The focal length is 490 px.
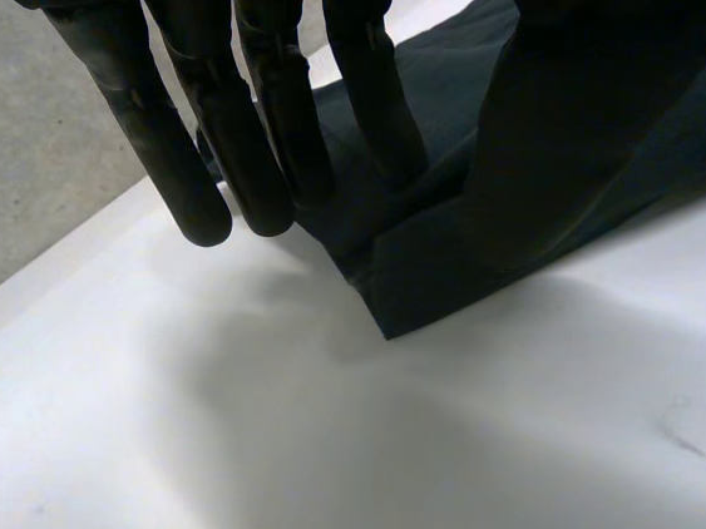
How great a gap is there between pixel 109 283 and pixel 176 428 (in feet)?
0.53

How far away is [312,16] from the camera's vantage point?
2.074 feet

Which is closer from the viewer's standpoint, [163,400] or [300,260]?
[163,400]

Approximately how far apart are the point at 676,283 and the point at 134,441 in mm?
146

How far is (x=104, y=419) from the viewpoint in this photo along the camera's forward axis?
0.531 feet

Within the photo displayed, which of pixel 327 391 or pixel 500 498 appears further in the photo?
pixel 327 391

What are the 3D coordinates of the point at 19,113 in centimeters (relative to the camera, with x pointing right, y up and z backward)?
(-30.8, 14.0, -44.2)

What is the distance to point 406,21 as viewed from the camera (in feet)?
1.52

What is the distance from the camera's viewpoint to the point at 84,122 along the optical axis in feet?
1.57

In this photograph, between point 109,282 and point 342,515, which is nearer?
point 342,515

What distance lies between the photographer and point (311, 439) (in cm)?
11.4

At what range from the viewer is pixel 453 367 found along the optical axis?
113 millimetres

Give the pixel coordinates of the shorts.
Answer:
(445, 265)

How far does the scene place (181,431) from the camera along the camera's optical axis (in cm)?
13.8

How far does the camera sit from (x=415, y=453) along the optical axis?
0.10 metres

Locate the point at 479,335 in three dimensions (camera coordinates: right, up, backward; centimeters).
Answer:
(3.0, -1.7, -11.8)

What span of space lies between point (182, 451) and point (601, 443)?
10.1 centimetres

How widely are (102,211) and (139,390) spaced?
377 mm
